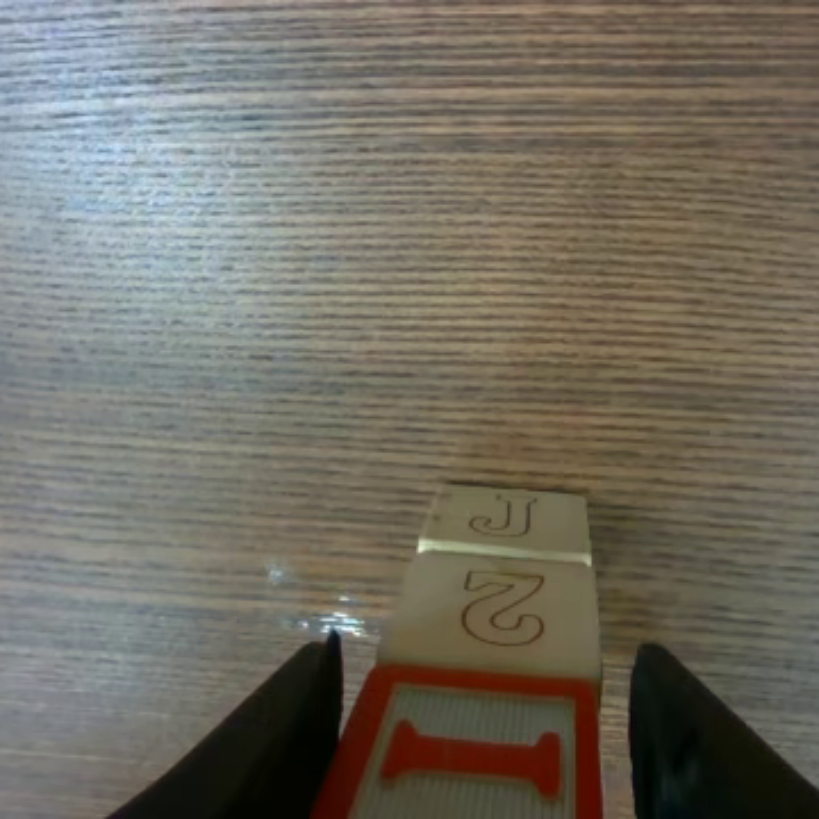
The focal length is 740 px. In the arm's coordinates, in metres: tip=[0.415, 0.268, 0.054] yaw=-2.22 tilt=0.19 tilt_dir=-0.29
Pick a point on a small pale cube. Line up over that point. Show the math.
Small pale cube: at (483, 522)
Spot straight below the gripper: (482, 678)
Gap right in the picture ≈ -0.003 m
Gap up in the picture ≈ 0.004 m
Picture right, in the arm's axes = (cos(yaw), sin(yaw)) = (cos(-2.22), sin(-2.22)) = (-0.605, -0.797)
Picture up, in the arm's axes = (-sin(yaw), cos(yaw)) = (0.797, -0.605)
Move = gap right × picture right + gap up × picture up = -0.003 × (-0.605, -0.797) + 0.004 × (0.797, -0.605) = (0.005, 0.000) m
Goal = tip + move = (0.415, 0.268) + (0.005, 0.000) = (0.420, 0.268) m
Distance to move = √(0.005² + 0.000²) = 0.005 m
Lined up before moving (within 0.02 m)? 0.005 < 0.02, so yes
